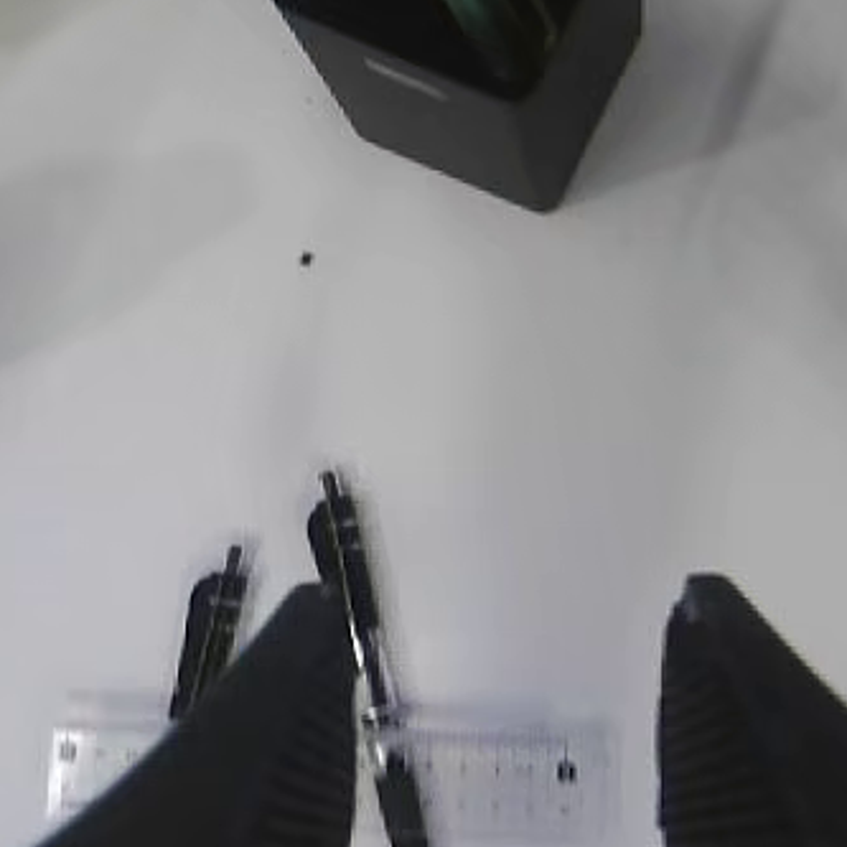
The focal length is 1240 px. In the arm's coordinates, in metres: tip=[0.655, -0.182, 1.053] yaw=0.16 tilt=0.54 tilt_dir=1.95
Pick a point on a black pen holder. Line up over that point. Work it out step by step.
Black pen holder: pixel (415, 90)
Going straight down, the gripper lands at: (591, 517)
Error right in the image: about -0.042 m
Error up in the image: about 0.113 m
Image right, in the arm's axes = (cos(yaw), sin(yaw)) = (cos(0.16), sin(0.16)) = (0.987, 0.159)
Image up, in the arm's axes = (-sin(yaw), cos(yaw)) = (-0.159, 0.987)
Move = error right * image right + error up * image up = -0.042 * (0.987, 0.159) + 0.113 * (-0.159, 0.987) = (-0.059, 0.105) m
New position = tip + move = (0.655, -0.182) + (-0.059, 0.105) = (0.596, -0.077) m
Distance to move = sqrt((-0.059)^2 + 0.105^2) = 0.120 m
Lined up to begin with (within 0.02 m)? 0.120 >= 0.02, so no
